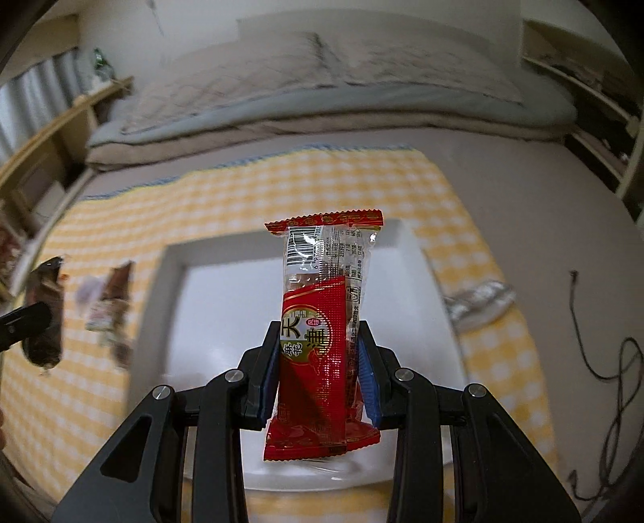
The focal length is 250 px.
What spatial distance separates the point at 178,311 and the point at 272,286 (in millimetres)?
122

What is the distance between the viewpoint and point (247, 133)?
0.576 m

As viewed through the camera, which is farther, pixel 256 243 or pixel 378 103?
pixel 378 103

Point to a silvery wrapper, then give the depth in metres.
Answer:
(479, 302), 0.227 metres

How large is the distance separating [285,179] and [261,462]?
0.400 meters

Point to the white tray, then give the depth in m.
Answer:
(226, 298), 0.273 m

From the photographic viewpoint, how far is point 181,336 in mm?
245

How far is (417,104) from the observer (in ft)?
1.711

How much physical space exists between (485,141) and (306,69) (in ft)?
1.791

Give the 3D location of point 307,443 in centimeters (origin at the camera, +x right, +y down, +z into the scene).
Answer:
(-0.3, 7.1, 8.1)

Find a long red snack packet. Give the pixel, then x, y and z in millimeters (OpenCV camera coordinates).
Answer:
[322, 314], at (3, 21, 102)

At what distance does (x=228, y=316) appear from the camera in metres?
0.259

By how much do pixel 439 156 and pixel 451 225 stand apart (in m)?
0.249

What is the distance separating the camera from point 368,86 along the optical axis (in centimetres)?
52.3

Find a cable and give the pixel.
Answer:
[620, 379]

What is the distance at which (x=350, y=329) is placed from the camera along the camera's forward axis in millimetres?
104

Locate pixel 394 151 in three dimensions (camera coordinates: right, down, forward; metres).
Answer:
(0.158, -0.228, 0.443)

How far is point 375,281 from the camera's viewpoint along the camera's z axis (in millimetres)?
272

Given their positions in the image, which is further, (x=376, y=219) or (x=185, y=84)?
(x=185, y=84)

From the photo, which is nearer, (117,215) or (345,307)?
(345,307)

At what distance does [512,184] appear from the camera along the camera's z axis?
0.393 m
